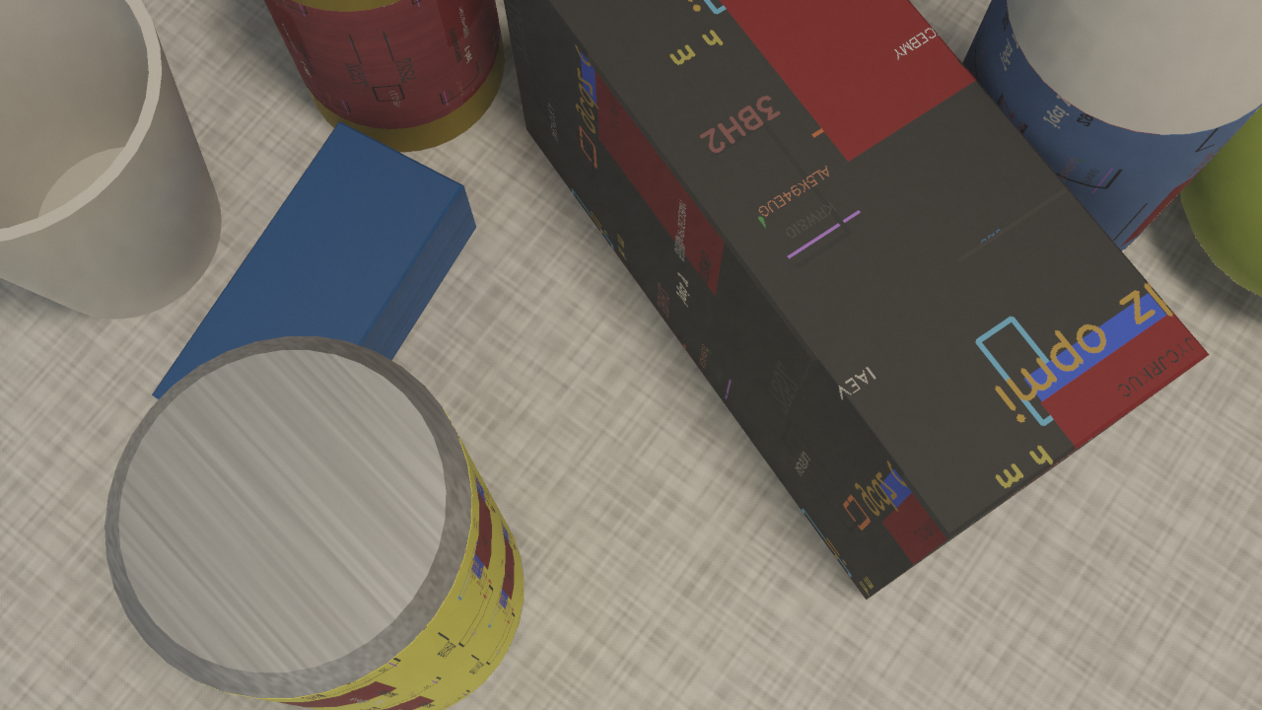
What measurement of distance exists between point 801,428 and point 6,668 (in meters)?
0.217

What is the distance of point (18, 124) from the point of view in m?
0.360

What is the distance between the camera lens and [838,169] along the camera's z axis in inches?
10.97

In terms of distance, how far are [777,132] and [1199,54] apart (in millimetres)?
84

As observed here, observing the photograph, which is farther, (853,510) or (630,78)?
(853,510)

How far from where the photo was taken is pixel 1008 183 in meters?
0.277

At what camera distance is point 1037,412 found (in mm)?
262

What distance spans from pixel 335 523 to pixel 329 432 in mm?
17

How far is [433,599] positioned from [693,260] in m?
0.110

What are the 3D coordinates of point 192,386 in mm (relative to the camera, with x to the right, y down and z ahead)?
(-80, 6, 240)

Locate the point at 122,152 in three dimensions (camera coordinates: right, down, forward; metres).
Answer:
(-0.114, -0.046, 0.296)

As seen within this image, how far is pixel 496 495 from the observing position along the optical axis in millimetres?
358

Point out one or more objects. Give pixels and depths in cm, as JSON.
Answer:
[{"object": "block", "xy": [341, 255], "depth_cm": 34.7}]

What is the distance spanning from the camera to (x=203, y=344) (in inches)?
13.37

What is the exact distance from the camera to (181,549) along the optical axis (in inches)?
9.11

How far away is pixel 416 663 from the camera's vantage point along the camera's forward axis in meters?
0.250

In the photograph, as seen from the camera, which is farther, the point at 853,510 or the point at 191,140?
the point at 191,140

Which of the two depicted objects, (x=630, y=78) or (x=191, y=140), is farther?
(x=191, y=140)
